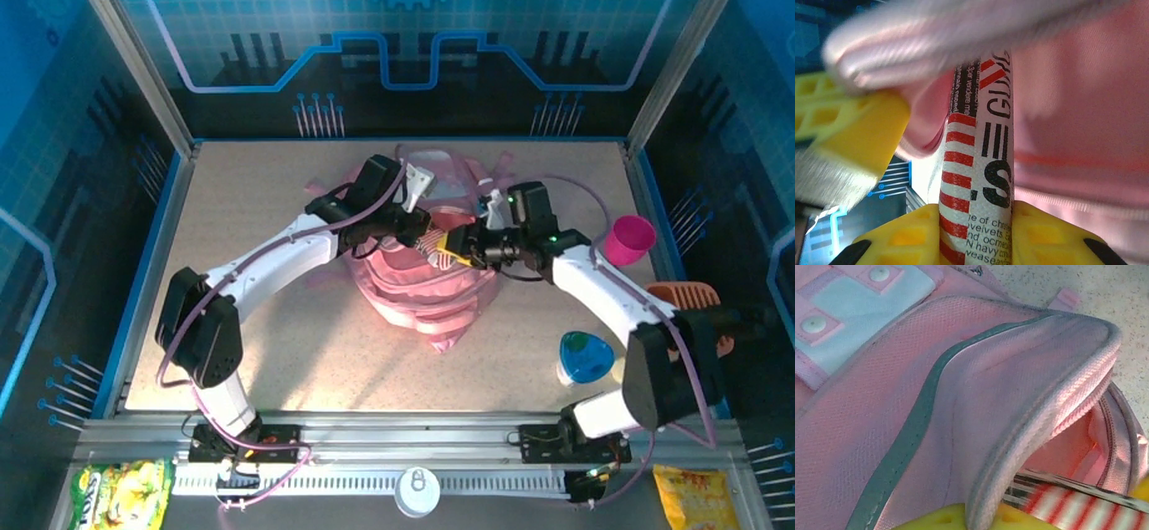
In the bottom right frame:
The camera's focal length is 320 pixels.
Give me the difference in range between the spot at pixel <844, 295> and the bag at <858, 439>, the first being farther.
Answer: 5 centimeters
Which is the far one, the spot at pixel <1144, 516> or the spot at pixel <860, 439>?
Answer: the spot at pixel <860, 439>
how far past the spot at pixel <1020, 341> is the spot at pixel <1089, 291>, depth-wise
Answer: 26 centimeters
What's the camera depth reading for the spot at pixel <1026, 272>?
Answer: 38 centimeters
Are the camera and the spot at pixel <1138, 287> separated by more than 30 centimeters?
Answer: yep
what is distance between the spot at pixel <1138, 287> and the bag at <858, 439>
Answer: 40 centimeters
